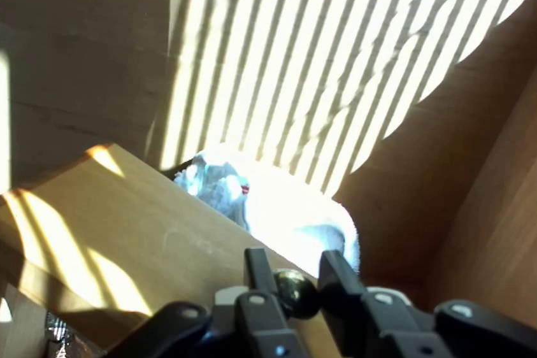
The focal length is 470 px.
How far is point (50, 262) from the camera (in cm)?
15.3
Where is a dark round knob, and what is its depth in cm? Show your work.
Location: (299, 297)
Opposite edges: (292, 269), (303, 318)
Size in pixels = sqrt((303 - 292)^2 + (318 - 269)^2) = 50 px
Real size: about 1.8 cm
Distance from the camera = focal length * real size / size in pixels = 470 * 1.8 / 50 = 16.9 cm
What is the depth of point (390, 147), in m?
0.335
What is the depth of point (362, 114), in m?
0.321
